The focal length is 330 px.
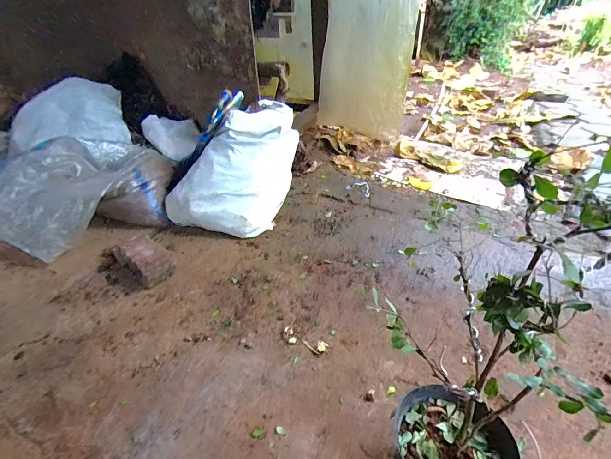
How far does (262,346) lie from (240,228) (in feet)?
1.499

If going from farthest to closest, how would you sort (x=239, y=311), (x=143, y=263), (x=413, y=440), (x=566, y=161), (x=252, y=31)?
(x=566, y=161), (x=252, y=31), (x=143, y=263), (x=239, y=311), (x=413, y=440)

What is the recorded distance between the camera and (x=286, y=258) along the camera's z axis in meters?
1.060

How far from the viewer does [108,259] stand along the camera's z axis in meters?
1.040

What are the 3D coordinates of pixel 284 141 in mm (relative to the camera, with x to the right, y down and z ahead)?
(-77, -328, 1245)

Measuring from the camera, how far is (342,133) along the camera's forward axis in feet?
6.342

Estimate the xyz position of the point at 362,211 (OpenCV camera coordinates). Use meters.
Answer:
(0.219, -0.070, 1.282)

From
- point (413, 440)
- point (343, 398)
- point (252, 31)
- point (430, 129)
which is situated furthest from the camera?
point (430, 129)

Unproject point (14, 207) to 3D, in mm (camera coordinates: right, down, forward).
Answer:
(-874, -66, 1008)

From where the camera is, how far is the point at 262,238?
115.1 cm

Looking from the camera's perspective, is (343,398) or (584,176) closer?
(343,398)

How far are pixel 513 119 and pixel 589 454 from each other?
216.3cm

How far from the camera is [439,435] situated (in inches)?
20.92

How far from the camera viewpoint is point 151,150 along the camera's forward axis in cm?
143.4

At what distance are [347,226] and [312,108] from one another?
3.573 ft

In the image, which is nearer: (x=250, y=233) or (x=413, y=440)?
(x=413, y=440)

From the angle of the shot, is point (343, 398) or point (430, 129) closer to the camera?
point (343, 398)

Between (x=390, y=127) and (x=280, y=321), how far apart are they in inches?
46.01

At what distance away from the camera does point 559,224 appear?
1.221m

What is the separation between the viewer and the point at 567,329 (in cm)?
81.6

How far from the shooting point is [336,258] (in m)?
1.052

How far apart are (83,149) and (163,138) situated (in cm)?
30.6

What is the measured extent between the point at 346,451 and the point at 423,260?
1.959 ft
